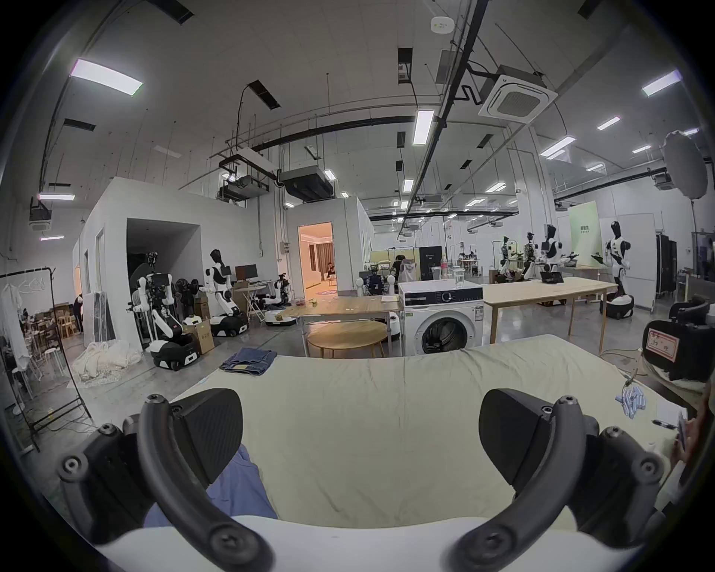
Operator: How far off is the spot at (299, 348) from whoever took this picture? Use a full sentence.
Robot: The distance from the camera to the spot at (299, 348) is 2.71 m.
Operator: So how far away from us is the spot at (377, 293) in this picture? Use a full sentence.
Robot: The estimated depth of the spot at (377, 293) from the camera is 2.87 m.
Operator: Quick one: depth of the spot at (377, 212)? Use a full sentence.
Robot: The distance from the camera to the spot at (377, 212) is 8.38 m.
Operator: How much distance lies between the spot at (377, 212) and the spot at (377, 293), point to point? Use a full sentence.
Robot: The spot at (377, 212) and the spot at (377, 293) sit about 6.38 m from each other.
Operator: Checking: how far is the spot at (305, 261) from my camera right now? Use a full sentence.
Robot: The z-distance from the camera to the spot at (305, 261) is 6.96 m.
Operator: Tell me which of the spot at (518, 293) and the spot at (409, 399) is more distant from the lens. Use a full sentence.
Robot: Checking the spot at (518, 293) against the spot at (409, 399), the farther from the camera turns out to be the spot at (518, 293).
Operator: what depth is the spot at (239, 337) at
Use a full sentence.
Robot: The camera sees the spot at (239, 337) at a depth of 3.19 m.
